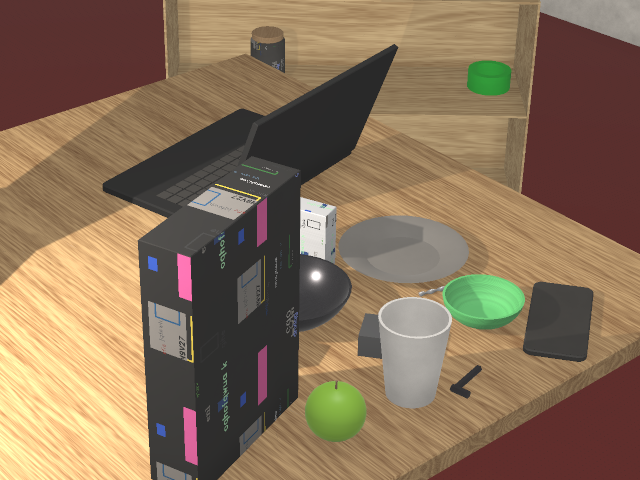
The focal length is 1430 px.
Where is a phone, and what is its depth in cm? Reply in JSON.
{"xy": [559, 322], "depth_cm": 168.6}
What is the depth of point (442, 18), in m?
3.65
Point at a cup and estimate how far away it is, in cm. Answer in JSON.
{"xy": [411, 354], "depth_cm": 150.5}
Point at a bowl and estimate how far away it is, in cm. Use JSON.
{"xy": [483, 301], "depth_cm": 172.6}
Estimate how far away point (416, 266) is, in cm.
179.5
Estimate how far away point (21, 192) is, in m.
1.95
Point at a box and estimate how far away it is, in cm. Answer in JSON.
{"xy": [221, 320], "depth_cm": 135.9}
